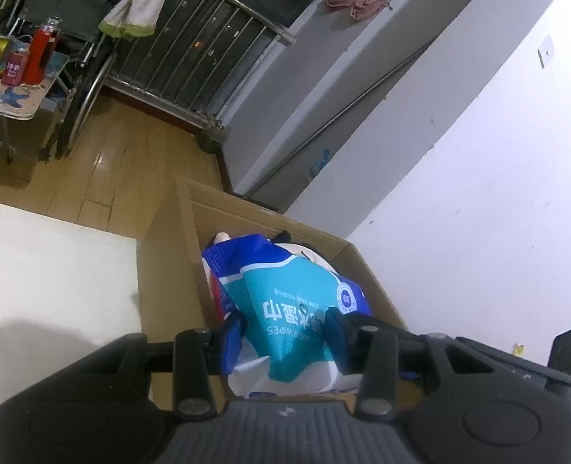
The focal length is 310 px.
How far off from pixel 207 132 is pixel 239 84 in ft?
1.471

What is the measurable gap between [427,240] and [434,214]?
124 mm

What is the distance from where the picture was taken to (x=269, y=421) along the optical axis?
0.186 feet

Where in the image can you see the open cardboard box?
(266, 215)

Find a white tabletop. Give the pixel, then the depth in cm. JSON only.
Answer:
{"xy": [35, 273], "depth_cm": 22.8}

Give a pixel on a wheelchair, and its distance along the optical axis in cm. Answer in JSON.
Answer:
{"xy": [77, 66], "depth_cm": 95.4}

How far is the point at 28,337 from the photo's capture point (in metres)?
0.182

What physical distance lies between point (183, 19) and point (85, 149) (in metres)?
1.138

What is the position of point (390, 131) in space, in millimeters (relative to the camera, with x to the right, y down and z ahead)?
(299, -292, 817)

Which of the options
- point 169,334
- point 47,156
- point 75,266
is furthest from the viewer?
point 47,156

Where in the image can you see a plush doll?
(308, 254)

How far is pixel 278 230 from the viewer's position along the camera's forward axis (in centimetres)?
40.2

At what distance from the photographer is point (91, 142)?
4.600ft

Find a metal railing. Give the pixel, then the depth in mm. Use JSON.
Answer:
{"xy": [200, 66], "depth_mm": 1960}

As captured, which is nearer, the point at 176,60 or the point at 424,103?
the point at 424,103

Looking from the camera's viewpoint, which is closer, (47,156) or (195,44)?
(47,156)

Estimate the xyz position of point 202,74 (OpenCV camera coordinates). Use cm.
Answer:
(-60.4, -116.1, 200.7)

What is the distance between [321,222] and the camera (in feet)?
3.031

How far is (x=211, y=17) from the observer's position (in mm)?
1725

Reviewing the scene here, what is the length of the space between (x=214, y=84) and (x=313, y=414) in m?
2.400

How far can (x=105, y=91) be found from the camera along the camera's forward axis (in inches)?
70.90

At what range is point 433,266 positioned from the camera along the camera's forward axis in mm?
1116
